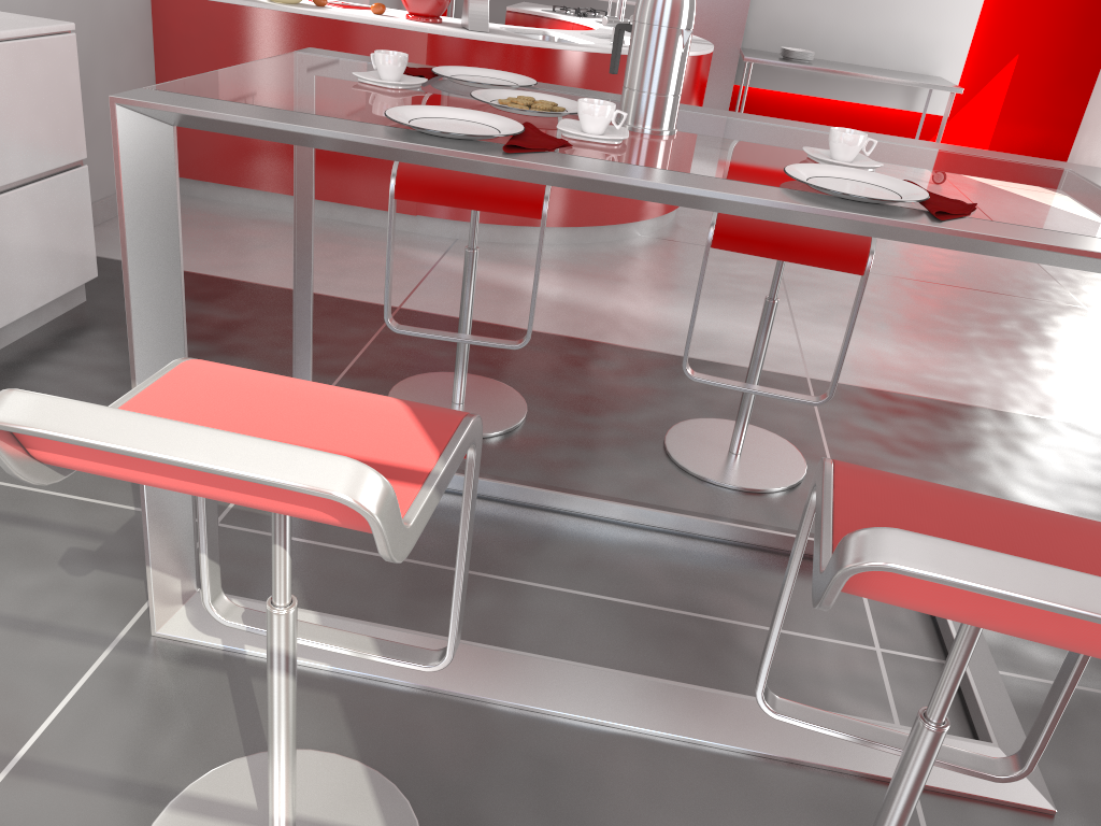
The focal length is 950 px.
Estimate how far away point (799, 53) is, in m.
7.028
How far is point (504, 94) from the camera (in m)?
1.722
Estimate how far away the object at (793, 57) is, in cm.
705.2
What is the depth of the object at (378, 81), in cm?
178.6
